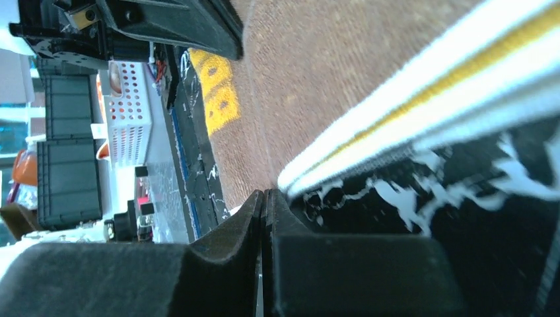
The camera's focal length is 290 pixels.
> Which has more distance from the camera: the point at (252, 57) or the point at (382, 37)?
point at (252, 57)
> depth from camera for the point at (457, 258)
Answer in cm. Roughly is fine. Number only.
8
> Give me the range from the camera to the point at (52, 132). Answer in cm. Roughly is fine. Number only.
214
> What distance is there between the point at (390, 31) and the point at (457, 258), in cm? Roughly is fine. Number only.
7
